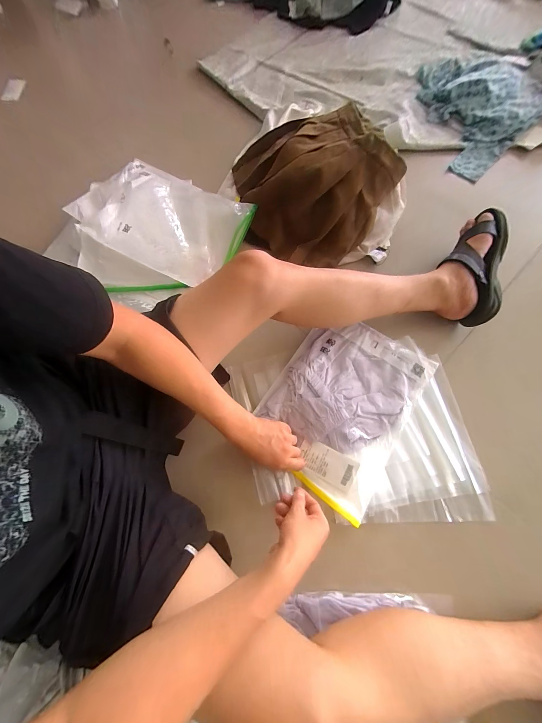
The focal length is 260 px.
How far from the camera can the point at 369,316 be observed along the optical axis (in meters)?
0.591

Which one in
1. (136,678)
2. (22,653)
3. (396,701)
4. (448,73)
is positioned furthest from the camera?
(448,73)

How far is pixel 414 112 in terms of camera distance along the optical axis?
3.104ft

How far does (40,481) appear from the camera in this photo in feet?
0.930

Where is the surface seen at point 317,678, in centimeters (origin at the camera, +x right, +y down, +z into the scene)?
(5.8, 39.2, 32.1)

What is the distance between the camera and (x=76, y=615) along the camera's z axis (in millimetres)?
338

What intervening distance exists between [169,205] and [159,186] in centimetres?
6.9

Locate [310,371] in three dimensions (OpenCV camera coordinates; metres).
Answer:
(0.089, 0.023, 0.592)

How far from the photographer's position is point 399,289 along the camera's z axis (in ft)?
1.908

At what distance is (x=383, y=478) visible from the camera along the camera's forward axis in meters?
0.546

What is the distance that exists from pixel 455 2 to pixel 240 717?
3.087 m

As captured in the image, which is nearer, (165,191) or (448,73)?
(165,191)

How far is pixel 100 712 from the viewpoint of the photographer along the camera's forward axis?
23.8 cm

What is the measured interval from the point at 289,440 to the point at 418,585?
1.143 ft

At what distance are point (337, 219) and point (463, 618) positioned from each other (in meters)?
0.842

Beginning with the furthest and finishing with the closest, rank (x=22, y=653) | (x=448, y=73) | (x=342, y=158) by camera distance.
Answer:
(x=448, y=73)
(x=342, y=158)
(x=22, y=653)

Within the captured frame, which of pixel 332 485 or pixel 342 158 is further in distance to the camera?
pixel 342 158

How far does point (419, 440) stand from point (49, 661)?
2.463 ft

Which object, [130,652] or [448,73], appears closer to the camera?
[130,652]

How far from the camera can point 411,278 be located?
602 mm

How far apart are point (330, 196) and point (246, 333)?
0.428m

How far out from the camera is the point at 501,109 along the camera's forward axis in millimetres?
888

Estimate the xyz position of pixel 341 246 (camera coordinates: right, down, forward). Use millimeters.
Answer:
(185, -298, 690)
